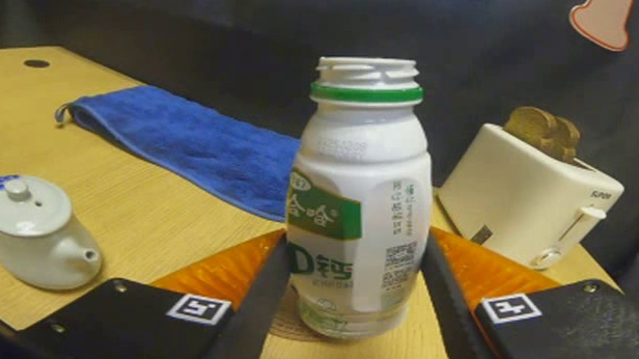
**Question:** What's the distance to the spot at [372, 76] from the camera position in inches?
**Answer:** 4

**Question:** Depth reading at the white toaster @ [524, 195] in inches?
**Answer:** 12

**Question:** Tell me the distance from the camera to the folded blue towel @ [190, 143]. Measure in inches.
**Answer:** 15

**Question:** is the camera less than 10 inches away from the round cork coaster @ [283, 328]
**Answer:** yes

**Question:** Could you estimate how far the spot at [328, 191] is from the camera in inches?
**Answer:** 4

